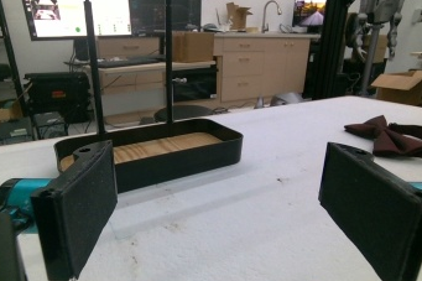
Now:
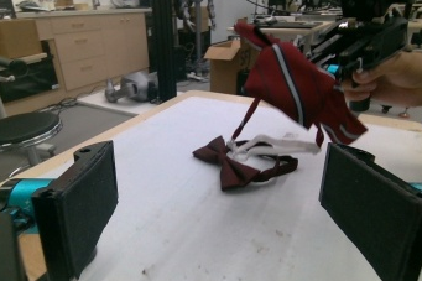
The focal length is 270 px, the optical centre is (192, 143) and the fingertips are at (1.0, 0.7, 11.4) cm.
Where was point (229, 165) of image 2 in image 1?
[388, 136]
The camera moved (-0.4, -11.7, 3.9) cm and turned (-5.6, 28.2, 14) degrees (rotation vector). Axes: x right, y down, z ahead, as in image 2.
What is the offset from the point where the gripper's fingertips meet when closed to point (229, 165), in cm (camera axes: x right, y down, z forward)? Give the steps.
In image 1: (388, 136)
Lens distortion: small
Without the rotation = (388, 136) rotated by (5.6, -28.2, -14) degrees = (222, 88)
Shift in y = 88 - 165 = -77 px
Pixels from centre = 88 - 143 = -55 px
Depth = (focal length · move down - pixels from centre · move ahead) / shift = (270 · (-11.7) - (-55) · 3.9) / (-77) = (-3159 - (-214.5)) / (-77) = -2944.5 / (-77) = 38.2 cm
Right of the camera = (x - centre x) · depth / focal length = (229 - 192) · 38.2 / 270 = 5.2 cm
Down from the camera = (y - centre y) · depth / focal length = (165 - 143) · 38.2 / 270 = 3.1 cm
From the fingertips = (right, down, depth) - fingertips = (5.2, 3.1, 38.2) - (1.0, 0.7, 11.4) = (4.2, 2.4, 26.8) cm
Between the fingers? no
